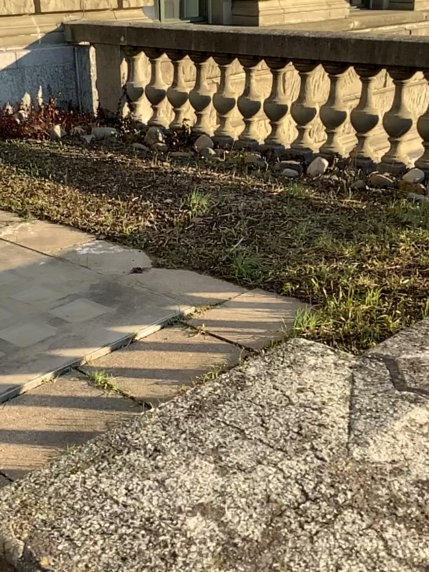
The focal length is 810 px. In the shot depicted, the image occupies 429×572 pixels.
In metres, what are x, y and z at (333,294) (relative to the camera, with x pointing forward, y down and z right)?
(3.13, 0.03, 0.46)

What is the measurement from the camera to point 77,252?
141 inches

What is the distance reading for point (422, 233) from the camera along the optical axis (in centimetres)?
365

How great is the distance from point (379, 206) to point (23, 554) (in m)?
3.58

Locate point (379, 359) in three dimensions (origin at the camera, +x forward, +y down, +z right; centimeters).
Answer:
(101, 9, 20)

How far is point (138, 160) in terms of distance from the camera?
4986mm

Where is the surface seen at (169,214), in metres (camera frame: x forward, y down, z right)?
(4.05, -0.36, -0.23)

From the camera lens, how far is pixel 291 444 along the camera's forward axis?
829 mm

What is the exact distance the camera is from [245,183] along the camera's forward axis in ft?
14.8

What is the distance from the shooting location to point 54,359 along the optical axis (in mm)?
2655

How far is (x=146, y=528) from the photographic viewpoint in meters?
0.70

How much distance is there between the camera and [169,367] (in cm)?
259

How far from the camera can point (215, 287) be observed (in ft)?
10.6

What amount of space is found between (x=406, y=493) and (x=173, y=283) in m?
2.55
